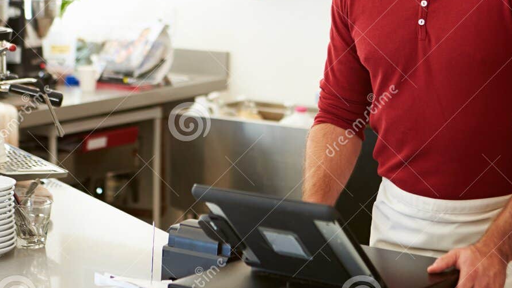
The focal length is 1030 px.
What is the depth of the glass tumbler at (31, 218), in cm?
213.3
